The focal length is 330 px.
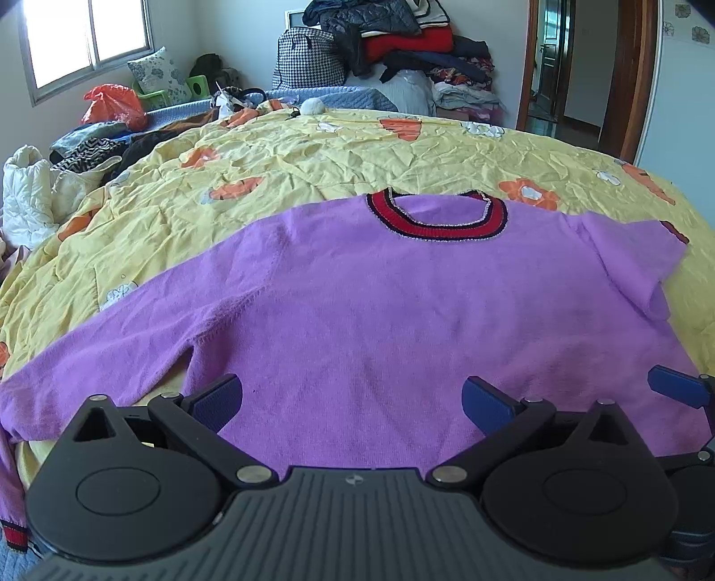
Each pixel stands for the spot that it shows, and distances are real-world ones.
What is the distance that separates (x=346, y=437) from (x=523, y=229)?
305 millimetres

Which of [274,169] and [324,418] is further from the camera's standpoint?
[274,169]

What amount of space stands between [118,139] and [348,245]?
984 millimetres

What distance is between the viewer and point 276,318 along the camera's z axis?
0.875 feet

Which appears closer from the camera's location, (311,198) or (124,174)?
(311,198)

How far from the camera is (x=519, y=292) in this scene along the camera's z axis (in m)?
0.275

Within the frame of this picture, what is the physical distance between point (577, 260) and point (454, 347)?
0.651 feet

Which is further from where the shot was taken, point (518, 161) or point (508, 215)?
point (518, 161)

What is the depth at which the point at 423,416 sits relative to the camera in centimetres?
20.8

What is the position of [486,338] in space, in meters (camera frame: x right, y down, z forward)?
(0.105, 0.030, 0.247)

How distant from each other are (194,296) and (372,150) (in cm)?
38.0

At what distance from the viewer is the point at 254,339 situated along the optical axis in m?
0.256

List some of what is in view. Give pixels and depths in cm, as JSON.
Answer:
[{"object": "purple sweater", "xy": [367, 304], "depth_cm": 27.4}, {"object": "houndstooth bag", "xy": [309, 58], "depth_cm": 149.0}, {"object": "wooden doorway", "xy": [581, 67], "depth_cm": 240.1}, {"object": "pillow", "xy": [161, 75], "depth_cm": 164.5}, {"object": "yellow flowered bedspread", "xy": [312, 156], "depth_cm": 51.4}, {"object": "orange bag", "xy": [114, 104], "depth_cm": 98.0}]

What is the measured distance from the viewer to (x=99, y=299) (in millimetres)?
300

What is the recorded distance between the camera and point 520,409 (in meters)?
0.093

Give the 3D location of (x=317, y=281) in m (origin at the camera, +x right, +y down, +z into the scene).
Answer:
(-0.032, -0.016, 0.293)

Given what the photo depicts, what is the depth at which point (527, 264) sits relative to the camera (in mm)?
304

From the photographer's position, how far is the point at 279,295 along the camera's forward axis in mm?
280
